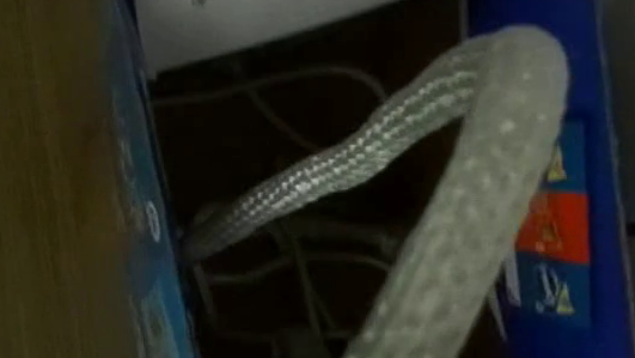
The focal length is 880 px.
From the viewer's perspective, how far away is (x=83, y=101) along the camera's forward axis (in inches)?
19.72

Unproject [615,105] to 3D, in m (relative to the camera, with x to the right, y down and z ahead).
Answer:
(0.142, -0.034, 0.461)

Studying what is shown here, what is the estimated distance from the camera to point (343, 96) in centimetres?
53.8

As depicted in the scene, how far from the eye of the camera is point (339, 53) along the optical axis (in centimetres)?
53.6

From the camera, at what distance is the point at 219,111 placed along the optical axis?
0.518 metres

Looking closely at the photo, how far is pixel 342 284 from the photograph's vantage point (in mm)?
531

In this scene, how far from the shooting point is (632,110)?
450 millimetres

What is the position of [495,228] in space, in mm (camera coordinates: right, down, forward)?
(28, 8, 146)

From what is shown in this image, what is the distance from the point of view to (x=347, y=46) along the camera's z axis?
0.537 meters

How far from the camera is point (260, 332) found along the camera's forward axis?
0.516 meters

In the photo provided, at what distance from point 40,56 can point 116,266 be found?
12.9 centimetres

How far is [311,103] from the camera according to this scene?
533 millimetres

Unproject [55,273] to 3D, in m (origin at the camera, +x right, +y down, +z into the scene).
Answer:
(-0.152, 0.054, 0.494)
